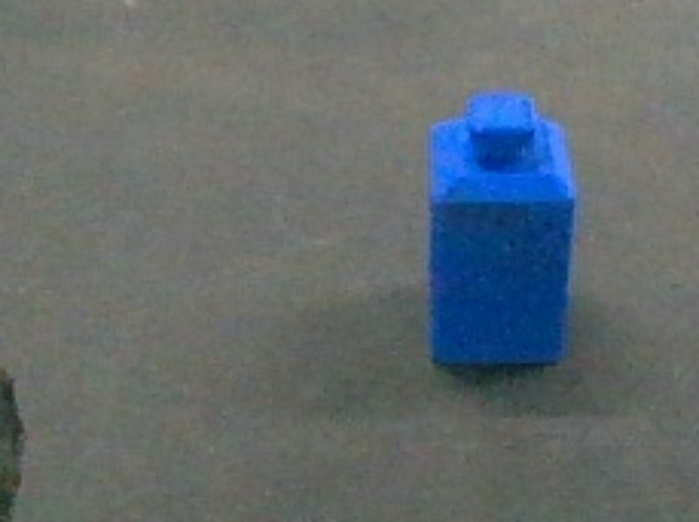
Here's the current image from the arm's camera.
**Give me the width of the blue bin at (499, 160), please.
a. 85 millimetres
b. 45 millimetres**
b.

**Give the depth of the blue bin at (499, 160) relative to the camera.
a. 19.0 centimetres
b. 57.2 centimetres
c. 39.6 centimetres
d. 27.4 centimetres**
c.

